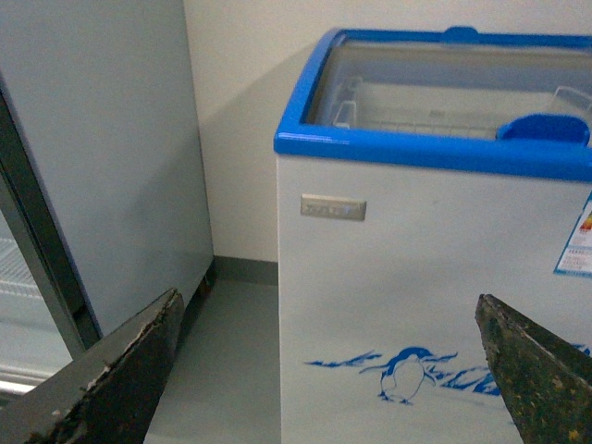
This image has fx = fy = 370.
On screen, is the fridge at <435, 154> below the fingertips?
no
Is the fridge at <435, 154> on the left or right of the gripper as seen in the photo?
right
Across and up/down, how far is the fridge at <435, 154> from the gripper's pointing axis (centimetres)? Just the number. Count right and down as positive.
[12.3, 4.5]
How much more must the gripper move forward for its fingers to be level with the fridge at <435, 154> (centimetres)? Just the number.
25.8
